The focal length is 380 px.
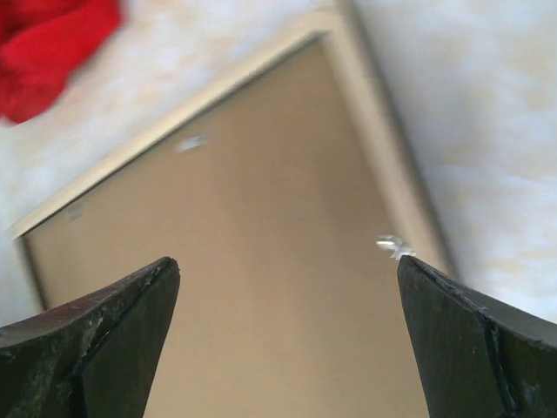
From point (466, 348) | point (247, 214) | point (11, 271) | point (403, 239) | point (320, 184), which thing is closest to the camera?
point (466, 348)

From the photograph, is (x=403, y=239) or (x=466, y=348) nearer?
(x=466, y=348)

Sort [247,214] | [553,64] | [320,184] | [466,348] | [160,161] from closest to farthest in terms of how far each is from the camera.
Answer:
1. [466,348]
2. [553,64]
3. [320,184]
4. [247,214]
5. [160,161]

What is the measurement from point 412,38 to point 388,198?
91mm

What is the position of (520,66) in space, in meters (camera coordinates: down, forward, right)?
(-0.070, 0.179, 0.120)

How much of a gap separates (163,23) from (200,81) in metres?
0.062

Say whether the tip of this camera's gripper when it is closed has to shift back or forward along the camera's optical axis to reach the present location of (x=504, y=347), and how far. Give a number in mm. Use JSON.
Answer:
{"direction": "back", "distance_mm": 76}

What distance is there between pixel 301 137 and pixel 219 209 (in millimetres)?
90

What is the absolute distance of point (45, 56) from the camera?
339 mm

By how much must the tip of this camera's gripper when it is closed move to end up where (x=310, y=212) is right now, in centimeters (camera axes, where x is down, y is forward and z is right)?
(-1.9, 10.3, 1.8)

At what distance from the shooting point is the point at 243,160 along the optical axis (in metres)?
0.278

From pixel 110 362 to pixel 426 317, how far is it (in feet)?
0.298

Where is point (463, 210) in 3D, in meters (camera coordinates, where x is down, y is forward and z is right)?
(0.001, 0.200, 0.101)

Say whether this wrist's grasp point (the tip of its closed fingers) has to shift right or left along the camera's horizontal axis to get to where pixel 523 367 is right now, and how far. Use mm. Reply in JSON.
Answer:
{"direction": "right", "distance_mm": 41}

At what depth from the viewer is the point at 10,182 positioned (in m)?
0.474

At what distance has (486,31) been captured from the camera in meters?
0.185

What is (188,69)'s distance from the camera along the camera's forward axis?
0.970ft

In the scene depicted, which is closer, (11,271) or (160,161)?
(160,161)

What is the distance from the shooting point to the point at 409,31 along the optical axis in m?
0.206

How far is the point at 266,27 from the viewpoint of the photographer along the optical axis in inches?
9.99

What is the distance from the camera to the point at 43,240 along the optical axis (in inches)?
17.62

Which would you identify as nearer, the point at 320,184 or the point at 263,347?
the point at 320,184

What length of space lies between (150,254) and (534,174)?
0.300 m

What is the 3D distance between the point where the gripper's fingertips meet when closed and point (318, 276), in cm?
11.1

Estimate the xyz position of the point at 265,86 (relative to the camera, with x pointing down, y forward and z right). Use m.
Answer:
(-0.084, 0.260, -0.008)

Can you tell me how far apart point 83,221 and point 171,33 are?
0.216 meters

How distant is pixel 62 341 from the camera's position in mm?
77
